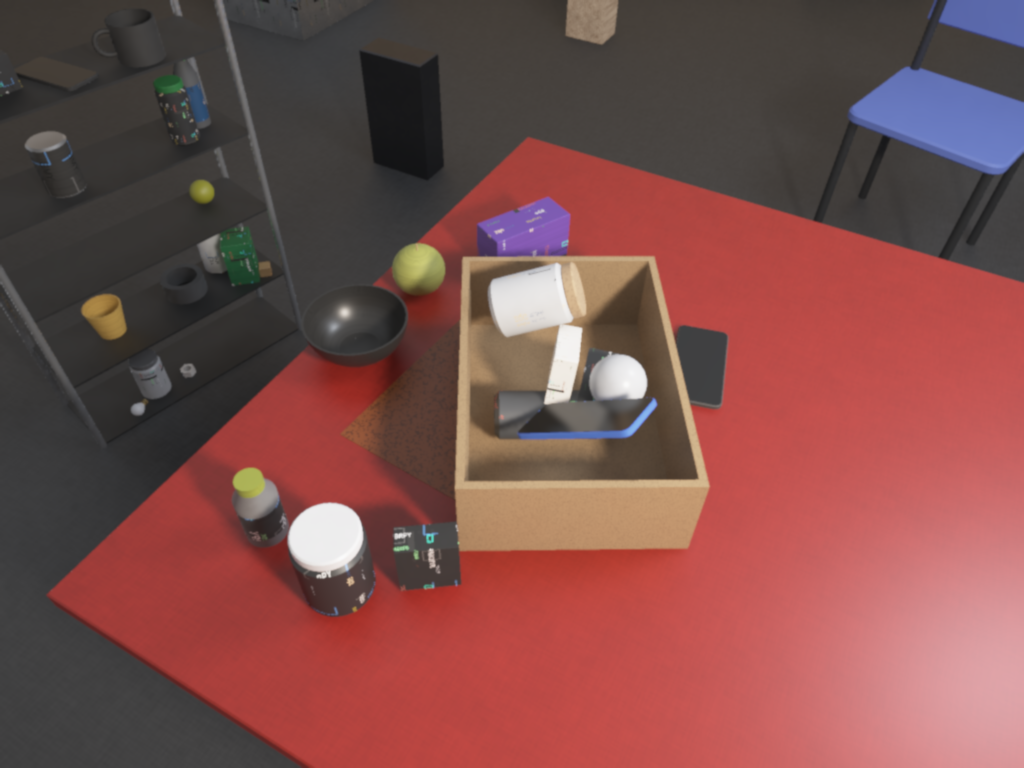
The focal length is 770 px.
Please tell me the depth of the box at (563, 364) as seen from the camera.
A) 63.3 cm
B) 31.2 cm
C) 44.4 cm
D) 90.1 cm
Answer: D) 90.1 cm
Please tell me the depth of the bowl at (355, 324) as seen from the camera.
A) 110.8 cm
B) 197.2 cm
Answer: A) 110.8 cm
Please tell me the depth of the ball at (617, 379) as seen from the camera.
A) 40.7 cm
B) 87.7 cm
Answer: B) 87.7 cm
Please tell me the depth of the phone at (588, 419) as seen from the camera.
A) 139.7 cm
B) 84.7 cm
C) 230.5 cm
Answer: B) 84.7 cm
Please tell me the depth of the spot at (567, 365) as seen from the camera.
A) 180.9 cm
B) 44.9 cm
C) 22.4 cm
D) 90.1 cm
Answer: D) 90.1 cm
